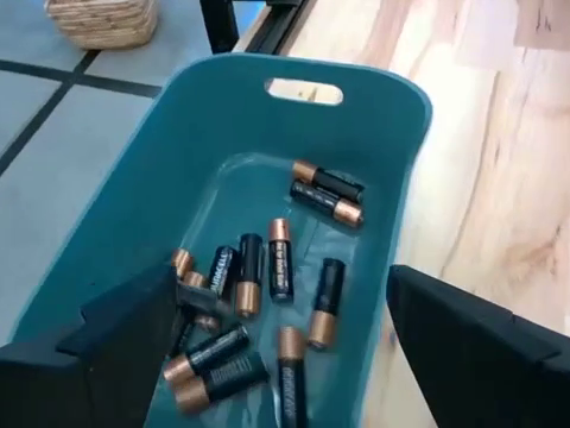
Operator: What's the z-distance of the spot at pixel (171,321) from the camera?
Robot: 9.4 centimeters
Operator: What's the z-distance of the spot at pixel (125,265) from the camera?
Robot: 20.8 centimeters
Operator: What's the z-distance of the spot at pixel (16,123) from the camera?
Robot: 161.5 centimeters
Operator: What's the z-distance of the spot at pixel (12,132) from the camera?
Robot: 158.5 centimeters
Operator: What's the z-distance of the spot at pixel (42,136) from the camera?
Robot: 155.2 centimeters
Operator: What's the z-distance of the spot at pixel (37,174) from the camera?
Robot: 143.9 centimeters
